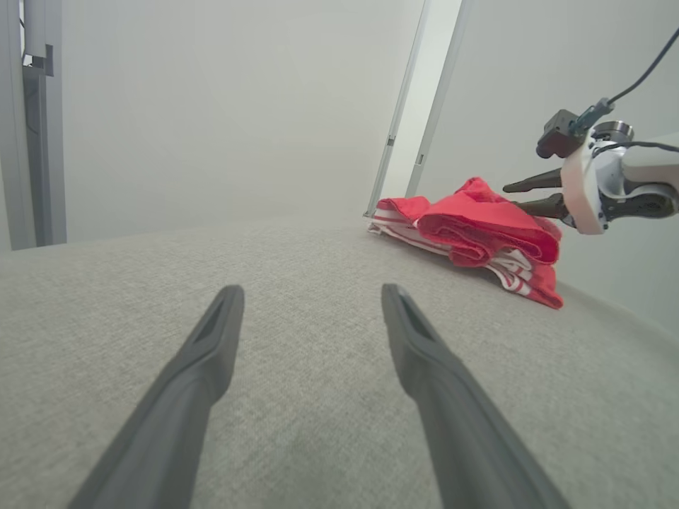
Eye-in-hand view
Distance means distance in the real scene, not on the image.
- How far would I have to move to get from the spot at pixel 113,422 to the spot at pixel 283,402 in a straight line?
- About 58 mm.
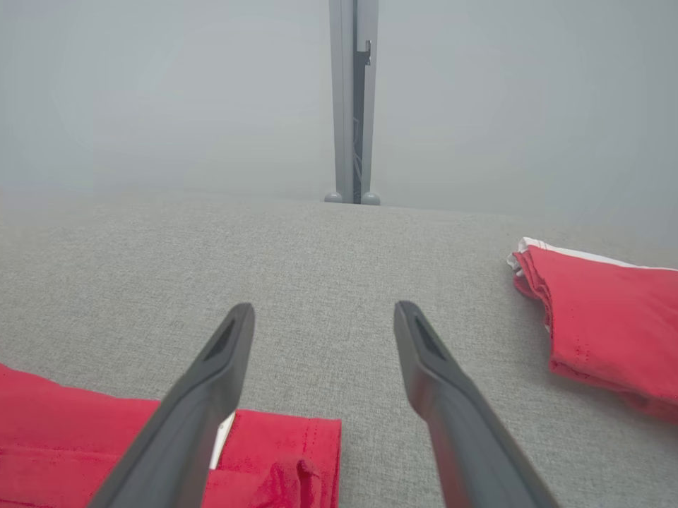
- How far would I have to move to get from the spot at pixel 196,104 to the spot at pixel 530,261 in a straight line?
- About 627 mm.
